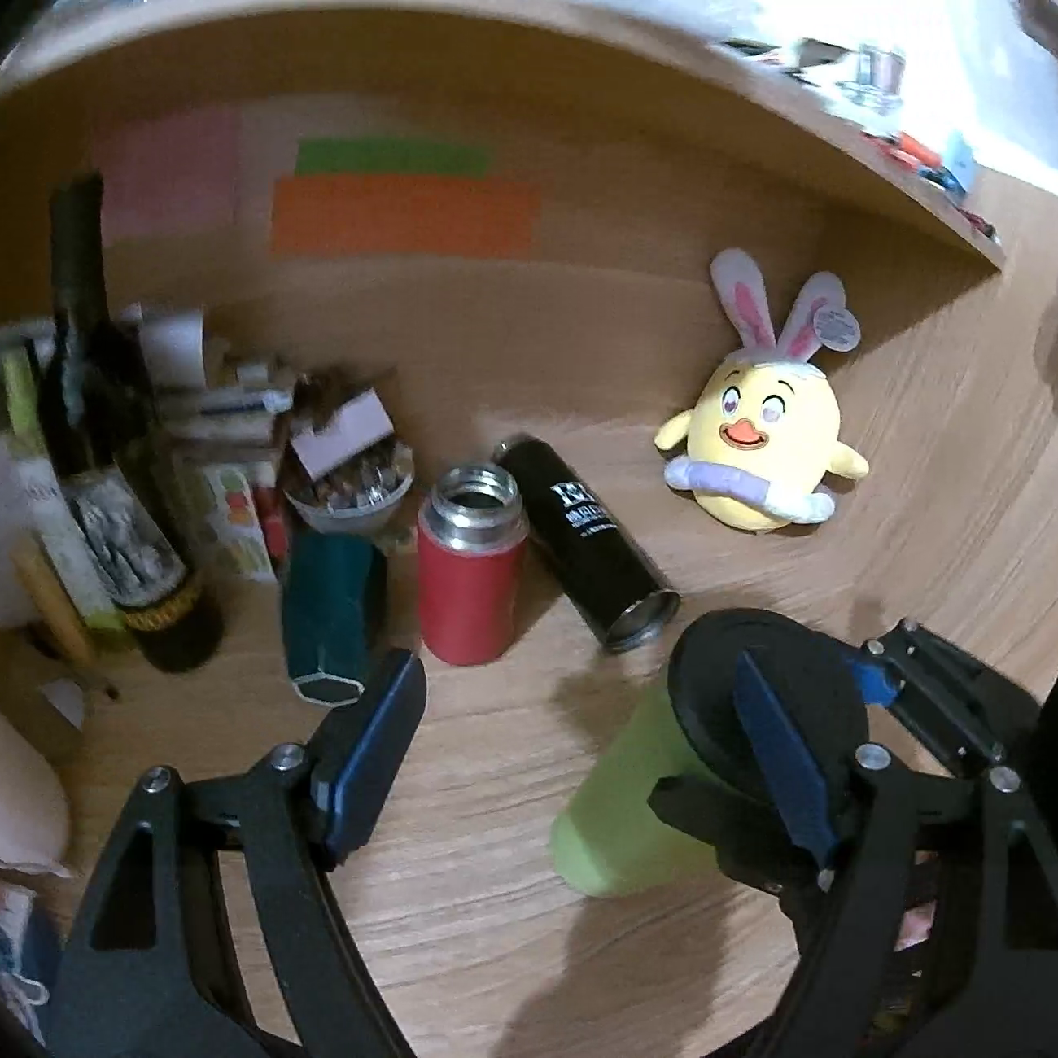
depth from camera for the yellow chick plush at (x=766, y=456)
Round it. Write numbers in words. forty-three centimetres
What's the minimum gripper opening that fits around the red flask at (x=468, y=585)? Round it. Write numbers in words. six centimetres
The black flask at (x=590, y=546) or the red flask at (x=468, y=585): which one is nearer the camera? the red flask
